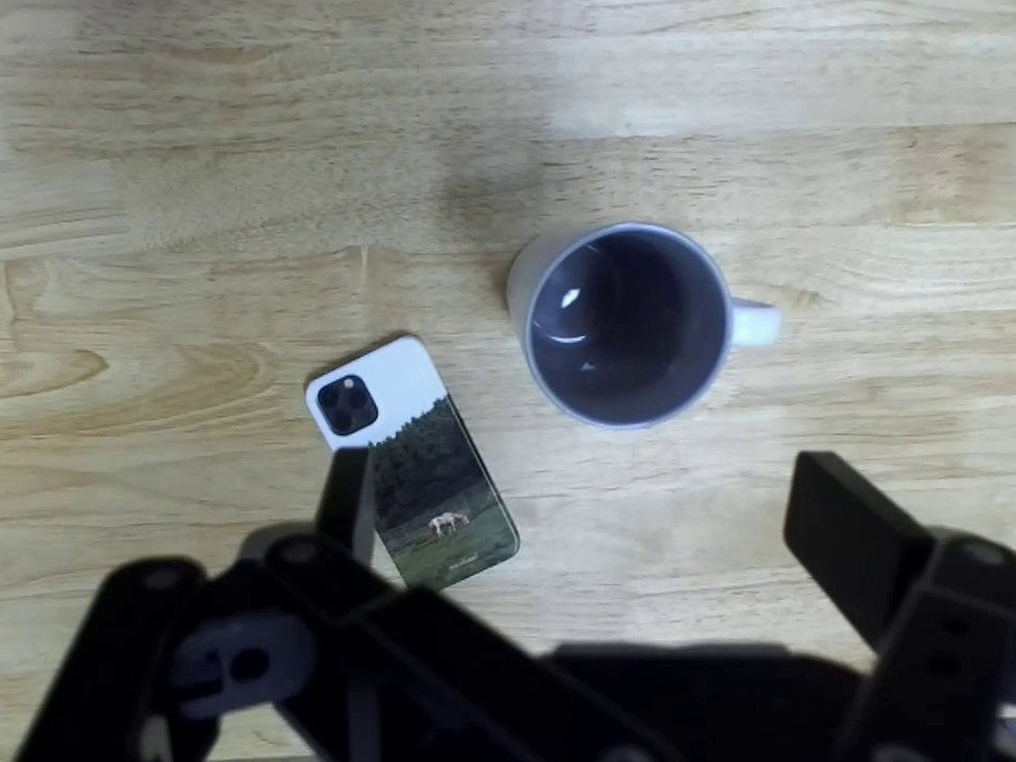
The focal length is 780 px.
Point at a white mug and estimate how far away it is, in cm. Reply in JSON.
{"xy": [628, 326], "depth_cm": 42.0}
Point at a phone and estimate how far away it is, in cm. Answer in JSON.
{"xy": [436, 476], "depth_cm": 44.9}
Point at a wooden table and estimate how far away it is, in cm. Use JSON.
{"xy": [76, 202], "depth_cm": 41.4}
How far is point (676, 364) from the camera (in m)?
0.349
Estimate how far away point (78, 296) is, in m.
0.427
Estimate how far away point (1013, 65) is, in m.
0.410
